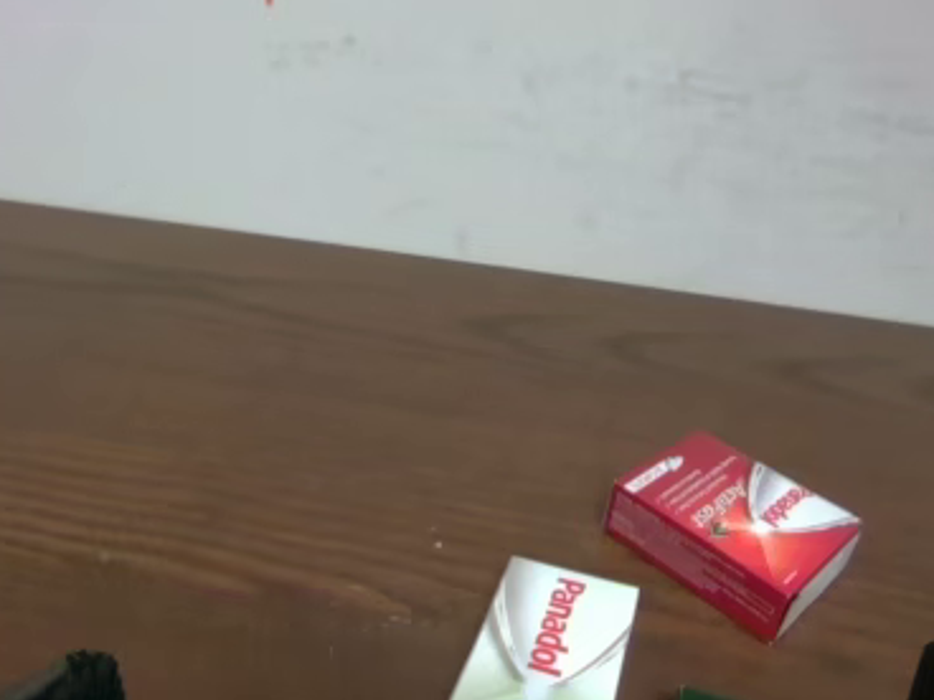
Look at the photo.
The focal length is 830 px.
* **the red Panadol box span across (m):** 0.089
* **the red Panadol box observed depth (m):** 0.343
